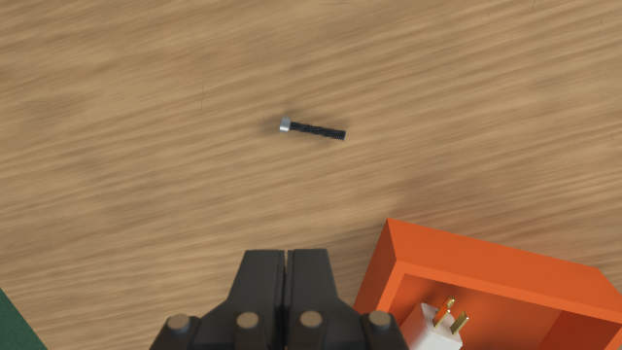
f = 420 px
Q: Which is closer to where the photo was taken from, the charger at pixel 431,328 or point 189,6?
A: Point 189,6.
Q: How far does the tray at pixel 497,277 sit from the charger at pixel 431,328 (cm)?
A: 5.4 cm.
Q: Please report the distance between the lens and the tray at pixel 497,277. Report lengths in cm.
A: 22.1 cm.
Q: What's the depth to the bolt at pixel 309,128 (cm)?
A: 22.1 cm.
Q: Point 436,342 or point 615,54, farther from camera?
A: Point 436,342.
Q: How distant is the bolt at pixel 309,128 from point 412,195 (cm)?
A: 7.3 cm.
